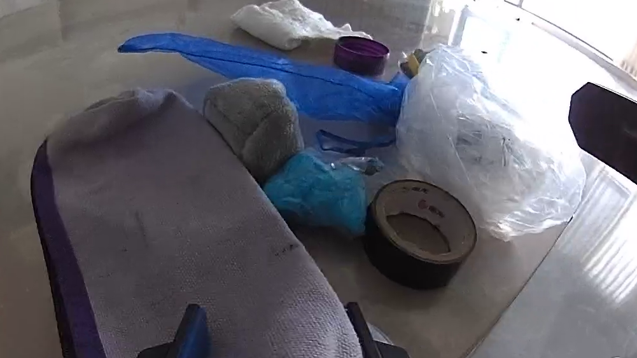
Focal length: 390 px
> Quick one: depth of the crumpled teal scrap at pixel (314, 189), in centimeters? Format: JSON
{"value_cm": 17.4}
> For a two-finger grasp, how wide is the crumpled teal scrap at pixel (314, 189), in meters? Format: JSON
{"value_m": 0.032}
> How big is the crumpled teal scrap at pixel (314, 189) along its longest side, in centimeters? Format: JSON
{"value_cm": 4.7}
